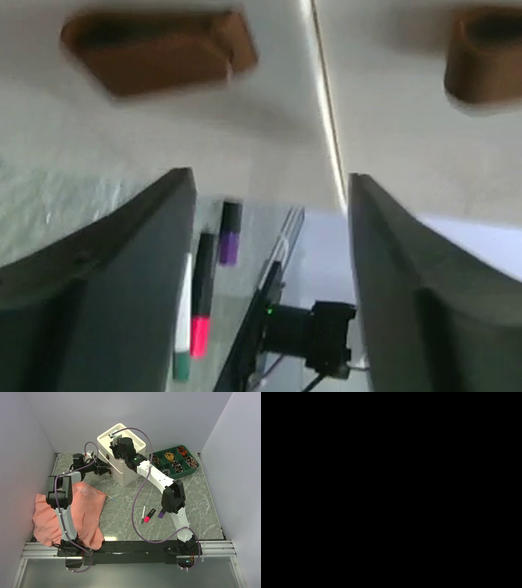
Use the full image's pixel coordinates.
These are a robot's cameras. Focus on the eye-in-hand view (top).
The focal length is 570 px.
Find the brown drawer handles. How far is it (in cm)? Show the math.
Pixel: (161, 48)
Edge pixels: (71, 53), (256, 53)
Span in the image = 256 − 71 = 185 px
Physical span ≈ 3.8 cm
Depth = focal length × physical span / span in the image = 570 × 3.8 / 185 = 11.7 cm
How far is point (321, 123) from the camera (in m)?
0.153
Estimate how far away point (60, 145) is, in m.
0.216
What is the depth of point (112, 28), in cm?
11.7
